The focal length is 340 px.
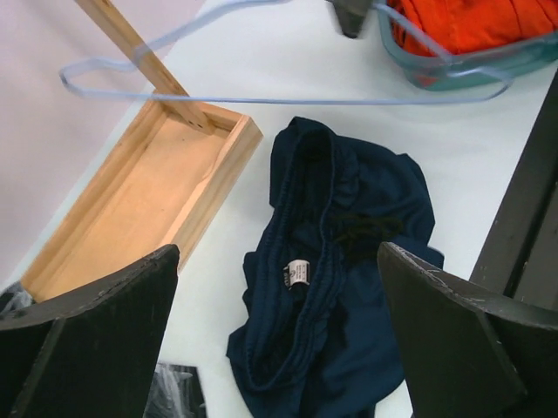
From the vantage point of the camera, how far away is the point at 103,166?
592mm

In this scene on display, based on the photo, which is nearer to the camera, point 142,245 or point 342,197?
point 342,197

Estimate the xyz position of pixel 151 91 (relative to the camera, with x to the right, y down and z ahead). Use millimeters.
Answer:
(-277, -256, 718)

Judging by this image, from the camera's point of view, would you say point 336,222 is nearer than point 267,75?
Yes

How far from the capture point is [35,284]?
0.565 meters

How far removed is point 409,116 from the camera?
477 mm

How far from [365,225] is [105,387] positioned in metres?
0.328

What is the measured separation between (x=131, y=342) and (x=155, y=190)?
52.2cm

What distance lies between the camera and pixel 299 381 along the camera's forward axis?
1.159ft

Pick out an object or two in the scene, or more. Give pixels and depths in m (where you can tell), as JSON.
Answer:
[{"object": "shorts", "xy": [349, 261], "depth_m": 0.392}, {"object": "hanger", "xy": [262, 97]}]

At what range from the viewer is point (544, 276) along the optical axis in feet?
1.141

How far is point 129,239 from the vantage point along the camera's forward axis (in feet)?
1.857

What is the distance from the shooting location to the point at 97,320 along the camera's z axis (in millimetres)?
84

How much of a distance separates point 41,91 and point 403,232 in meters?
0.632

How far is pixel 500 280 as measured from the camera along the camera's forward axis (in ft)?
1.197

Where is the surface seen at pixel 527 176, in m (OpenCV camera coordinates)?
(0.288, -0.041, 0.395)

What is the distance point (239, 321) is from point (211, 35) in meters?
0.590

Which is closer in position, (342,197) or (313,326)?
(313,326)
